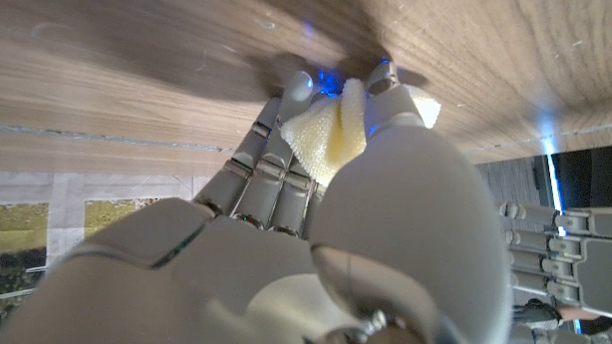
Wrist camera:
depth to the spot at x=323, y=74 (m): 0.123
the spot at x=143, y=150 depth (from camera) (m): 0.248
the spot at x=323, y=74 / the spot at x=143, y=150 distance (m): 0.235
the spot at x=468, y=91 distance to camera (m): 0.158
